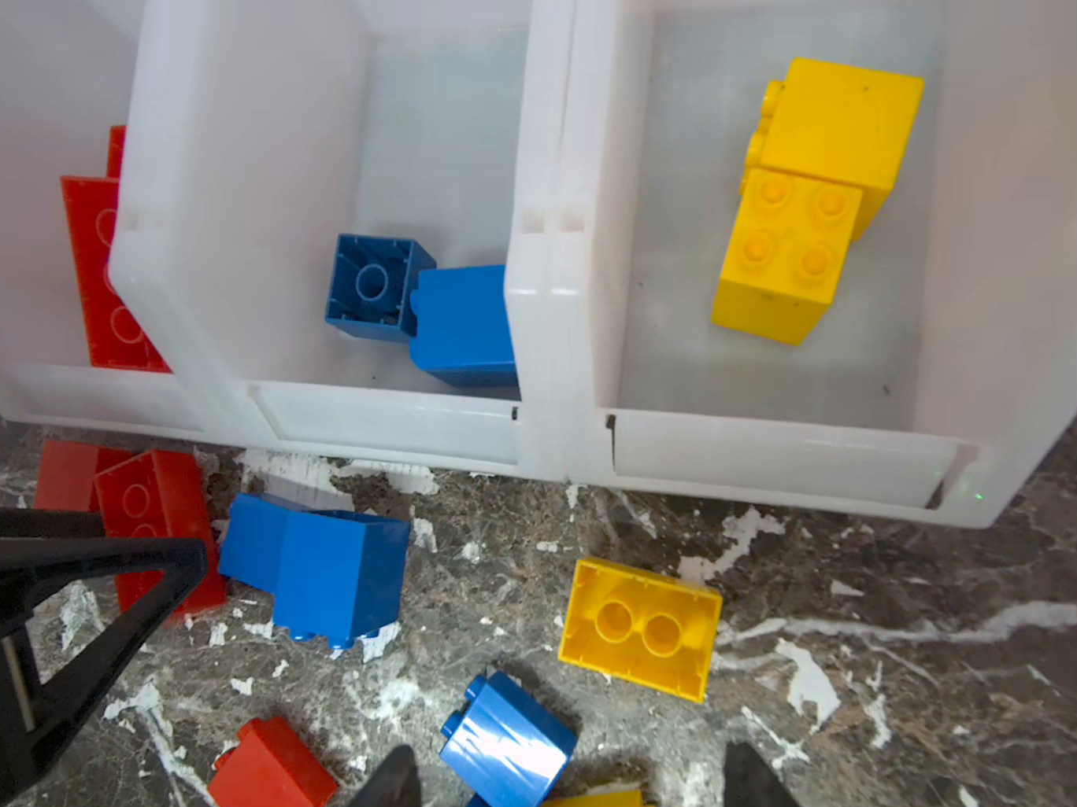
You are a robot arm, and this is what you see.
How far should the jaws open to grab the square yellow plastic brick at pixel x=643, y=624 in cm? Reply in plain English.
Something like 3.3 cm.
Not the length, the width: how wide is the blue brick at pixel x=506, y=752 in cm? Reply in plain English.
That'd be about 3.8 cm.
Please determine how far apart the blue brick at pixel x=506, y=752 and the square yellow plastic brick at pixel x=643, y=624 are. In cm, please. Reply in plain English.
Looks like 6.6 cm.
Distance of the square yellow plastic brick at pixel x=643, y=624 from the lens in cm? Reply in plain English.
Maybe 17.2 cm.
